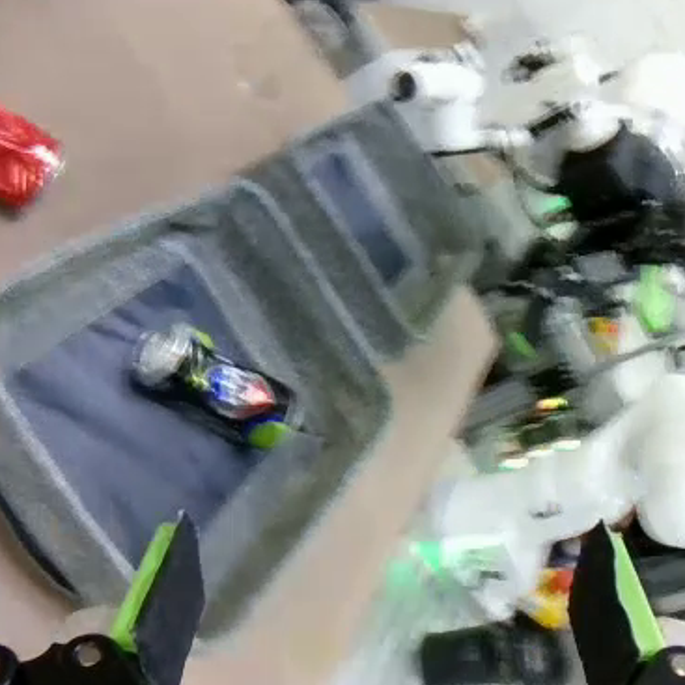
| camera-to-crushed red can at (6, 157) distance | 376 millimeters |
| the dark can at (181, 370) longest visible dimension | 126 millimeters |
